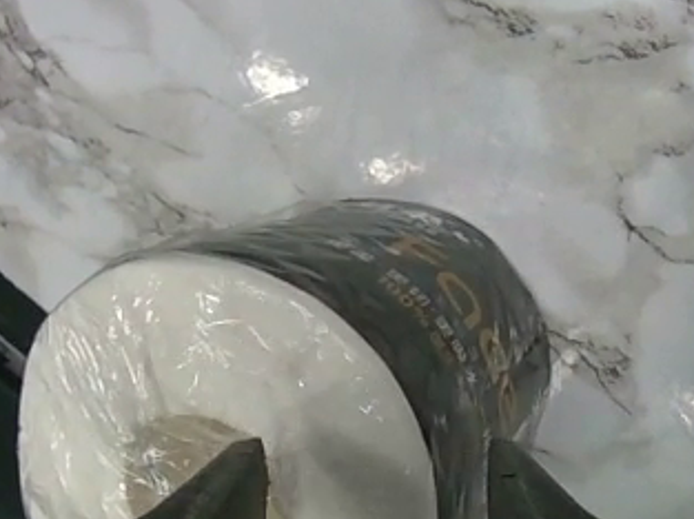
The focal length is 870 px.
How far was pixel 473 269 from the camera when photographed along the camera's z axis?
219 mm

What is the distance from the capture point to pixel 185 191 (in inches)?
11.15

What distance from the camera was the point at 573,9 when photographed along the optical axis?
0.226m

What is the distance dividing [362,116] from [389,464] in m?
0.126

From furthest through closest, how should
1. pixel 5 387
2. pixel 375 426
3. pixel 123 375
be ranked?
pixel 5 387
pixel 123 375
pixel 375 426

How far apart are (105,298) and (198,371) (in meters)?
0.024

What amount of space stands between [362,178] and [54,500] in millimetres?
123

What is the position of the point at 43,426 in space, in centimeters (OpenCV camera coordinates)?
(-6.4, 3.6, 18.7)

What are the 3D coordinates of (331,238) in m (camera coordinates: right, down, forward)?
(-0.003, -0.004, 0.194)

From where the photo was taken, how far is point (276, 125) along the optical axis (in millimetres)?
266

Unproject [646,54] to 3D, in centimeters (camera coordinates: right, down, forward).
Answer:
(7.6, -5.1, 22.0)

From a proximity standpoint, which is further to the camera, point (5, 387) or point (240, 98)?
point (5, 387)

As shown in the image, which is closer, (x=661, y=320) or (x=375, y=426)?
(x=375, y=426)

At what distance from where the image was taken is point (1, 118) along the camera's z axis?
30.8cm

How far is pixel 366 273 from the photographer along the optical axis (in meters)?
0.178

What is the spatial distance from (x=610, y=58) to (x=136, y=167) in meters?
0.151

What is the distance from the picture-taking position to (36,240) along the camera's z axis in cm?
31.2

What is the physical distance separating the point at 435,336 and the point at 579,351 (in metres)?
0.079

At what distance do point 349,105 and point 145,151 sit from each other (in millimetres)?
73

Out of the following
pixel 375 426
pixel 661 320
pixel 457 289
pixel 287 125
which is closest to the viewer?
pixel 375 426

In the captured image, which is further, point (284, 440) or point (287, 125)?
point (287, 125)

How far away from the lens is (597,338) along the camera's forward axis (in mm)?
238

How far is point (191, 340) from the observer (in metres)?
0.167
